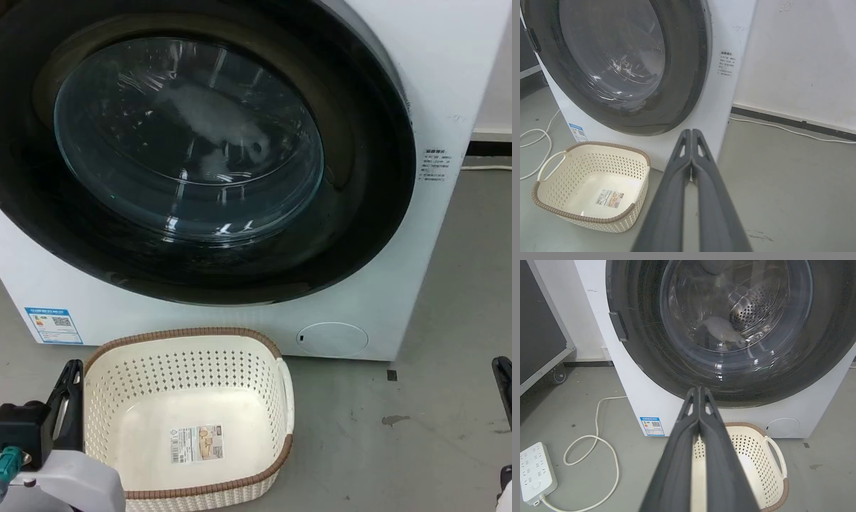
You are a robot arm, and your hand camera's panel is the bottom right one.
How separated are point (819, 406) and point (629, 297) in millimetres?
575

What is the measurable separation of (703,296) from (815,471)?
0.635 meters

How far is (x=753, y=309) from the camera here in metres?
0.370

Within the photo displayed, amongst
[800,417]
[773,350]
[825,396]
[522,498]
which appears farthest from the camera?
[522,498]

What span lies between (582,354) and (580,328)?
0.185 meters

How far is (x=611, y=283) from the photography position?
32.0 centimetres

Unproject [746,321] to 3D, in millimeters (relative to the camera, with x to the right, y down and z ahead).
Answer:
(139, -153, 390)

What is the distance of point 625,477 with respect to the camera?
1.970ft

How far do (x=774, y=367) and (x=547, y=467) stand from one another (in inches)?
32.28

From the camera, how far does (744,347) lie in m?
0.429

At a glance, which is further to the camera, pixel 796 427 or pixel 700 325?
pixel 796 427

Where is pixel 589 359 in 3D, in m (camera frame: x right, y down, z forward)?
(-0.663, -0.183, 1.190)

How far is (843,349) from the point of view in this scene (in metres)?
0.306

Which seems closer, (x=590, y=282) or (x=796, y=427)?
(x=590, y=282)

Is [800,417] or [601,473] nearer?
[800,417]

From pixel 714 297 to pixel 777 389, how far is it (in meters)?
0.259

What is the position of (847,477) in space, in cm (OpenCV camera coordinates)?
(51.1, 29.4, 49.1)

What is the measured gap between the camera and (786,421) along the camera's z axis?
538 millimetres

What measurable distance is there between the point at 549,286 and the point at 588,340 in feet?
1.095

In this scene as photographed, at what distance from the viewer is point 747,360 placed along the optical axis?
437mm

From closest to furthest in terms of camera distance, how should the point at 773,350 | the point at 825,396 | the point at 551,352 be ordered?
1. the point at 773,350
2. the point at 825,396
3. the point at 551,352

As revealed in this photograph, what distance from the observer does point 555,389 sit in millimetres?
1085

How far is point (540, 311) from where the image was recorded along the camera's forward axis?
0.904 meters
